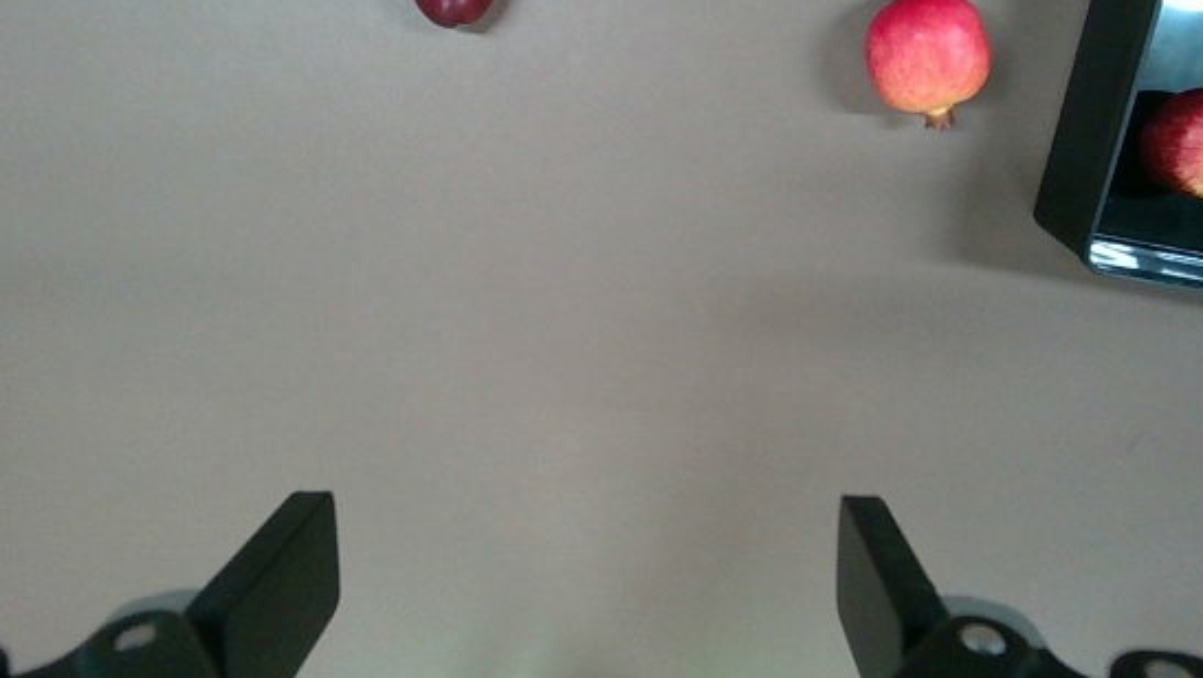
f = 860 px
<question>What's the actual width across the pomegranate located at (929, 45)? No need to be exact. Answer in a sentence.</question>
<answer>I'd put it at 3 in.</answer>
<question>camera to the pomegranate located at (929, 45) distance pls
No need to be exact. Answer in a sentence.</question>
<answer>Its depth is about 20 in.</answer>
